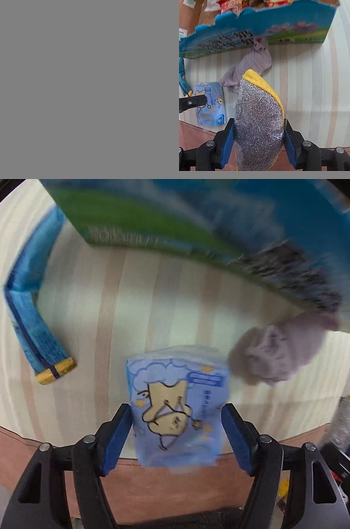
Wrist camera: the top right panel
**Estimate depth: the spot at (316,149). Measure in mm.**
67

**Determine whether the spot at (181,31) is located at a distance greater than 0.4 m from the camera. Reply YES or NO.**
NO

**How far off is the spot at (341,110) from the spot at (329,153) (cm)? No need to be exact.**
13

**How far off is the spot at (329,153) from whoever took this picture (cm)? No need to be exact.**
7

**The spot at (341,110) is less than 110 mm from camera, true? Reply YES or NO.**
NO

